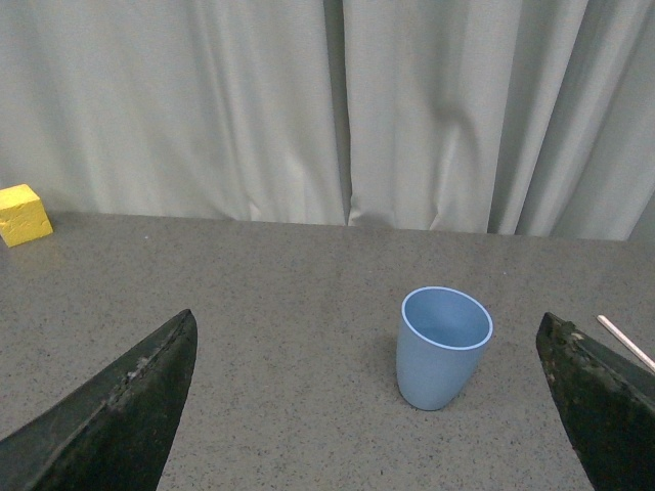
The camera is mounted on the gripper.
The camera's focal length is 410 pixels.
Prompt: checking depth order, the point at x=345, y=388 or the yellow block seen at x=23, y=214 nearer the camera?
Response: the point at x=345, y=388

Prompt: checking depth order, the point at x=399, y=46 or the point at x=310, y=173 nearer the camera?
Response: the point at x=399, y=46

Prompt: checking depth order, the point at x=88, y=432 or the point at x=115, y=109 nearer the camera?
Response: the point at x=88, y=432

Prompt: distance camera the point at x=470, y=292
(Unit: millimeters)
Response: approximately 563 mm

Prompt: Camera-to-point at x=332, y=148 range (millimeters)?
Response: approximately 602 mm

